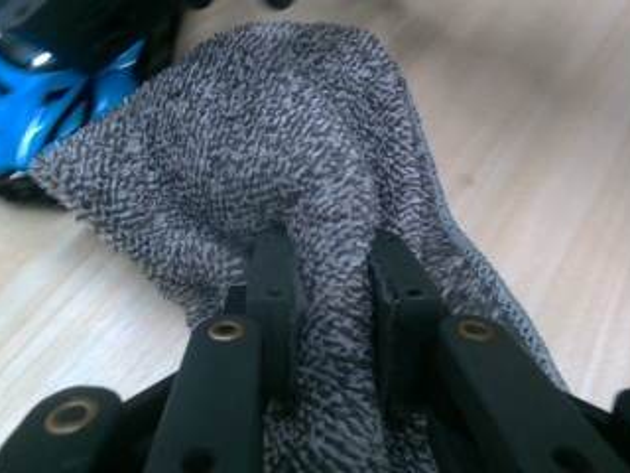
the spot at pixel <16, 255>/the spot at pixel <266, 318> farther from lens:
the spot at pixel <16, 255>
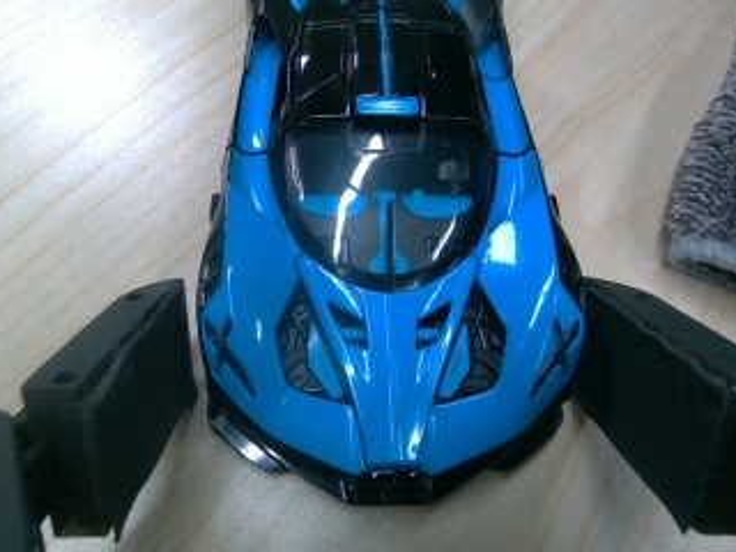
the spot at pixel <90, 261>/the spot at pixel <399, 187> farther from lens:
the spot at pixel <90, 261>
